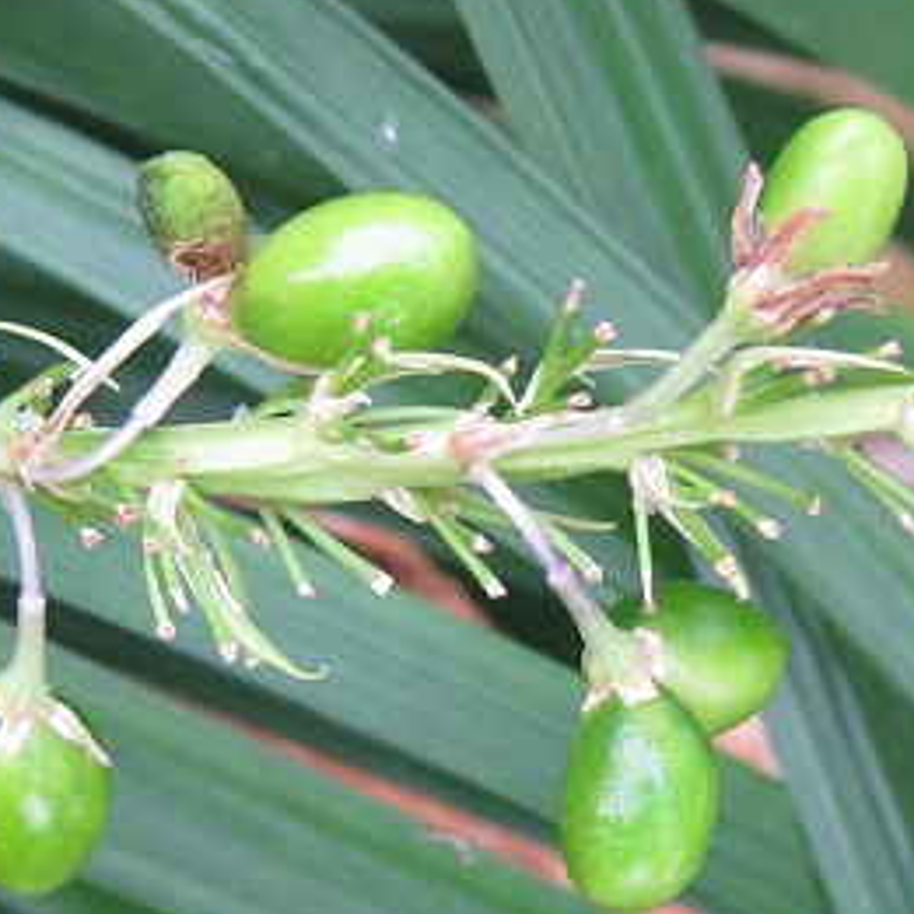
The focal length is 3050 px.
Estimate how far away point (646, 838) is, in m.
0.15
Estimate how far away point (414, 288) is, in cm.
14.7
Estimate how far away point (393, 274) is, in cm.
14.7
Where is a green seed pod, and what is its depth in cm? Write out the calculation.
Position in the image: (358, 278)
Endpoints: (232, 309), (474, 250)
Span in pixels = sqrt((474 - 232)^2 + (309 - 250)^2) = 249 px
Physical span: about 1.2 cm
Depth = focal length * physical span / span in pixels = 3050 * 1.2 / 249 = 14.7 cm
